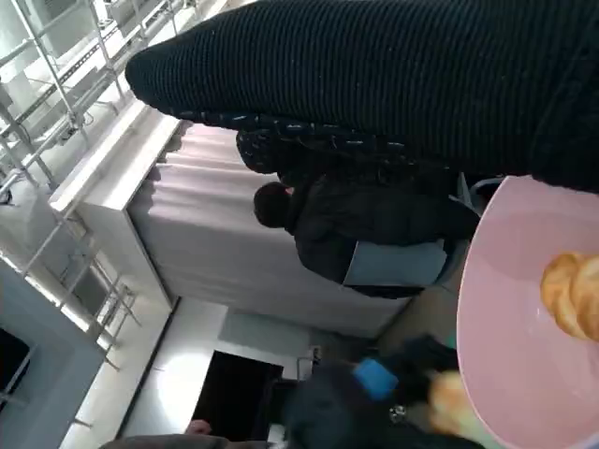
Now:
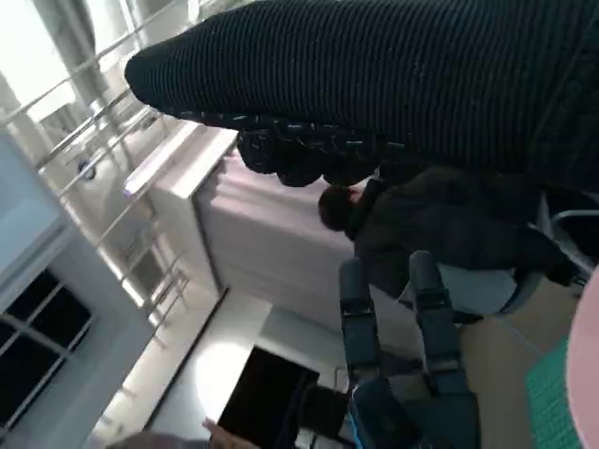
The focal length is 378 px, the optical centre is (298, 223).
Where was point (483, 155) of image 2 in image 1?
on the gripper
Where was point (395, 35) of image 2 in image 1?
on the gripper
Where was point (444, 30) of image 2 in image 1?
on the gripper
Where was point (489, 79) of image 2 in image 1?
on the gripper
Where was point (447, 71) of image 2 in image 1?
on the gripper
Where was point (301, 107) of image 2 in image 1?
on the gripper
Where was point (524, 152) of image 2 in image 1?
on the gripper
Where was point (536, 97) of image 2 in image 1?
on the gripper
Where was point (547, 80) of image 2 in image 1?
on the gripper
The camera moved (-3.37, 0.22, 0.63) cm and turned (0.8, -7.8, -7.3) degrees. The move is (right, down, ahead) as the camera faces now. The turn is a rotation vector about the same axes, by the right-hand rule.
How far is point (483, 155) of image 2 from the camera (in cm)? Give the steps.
In image 1: it moves with the camera, so can't triangulate
Depth ≈ 6.6 cm
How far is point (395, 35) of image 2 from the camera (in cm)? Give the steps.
In image 1: it moves with the camera, so can't triangulate
Depth ≈ 6.5 cm
